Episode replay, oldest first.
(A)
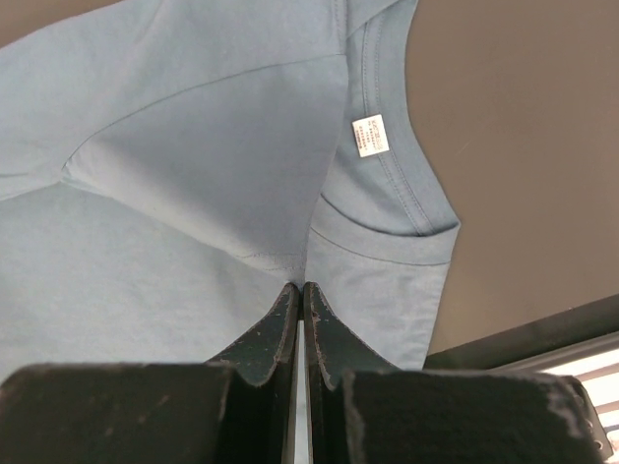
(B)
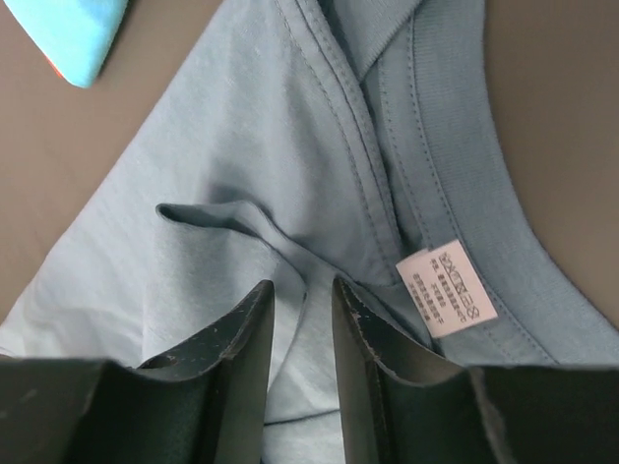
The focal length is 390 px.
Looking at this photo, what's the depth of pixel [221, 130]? 152 millimetres
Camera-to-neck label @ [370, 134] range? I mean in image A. 264 millimetres
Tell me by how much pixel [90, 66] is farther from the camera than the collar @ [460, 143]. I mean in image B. 77 millimetres
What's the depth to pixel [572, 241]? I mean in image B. 102 millimetres
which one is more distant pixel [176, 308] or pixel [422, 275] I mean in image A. pixel [176, 308]
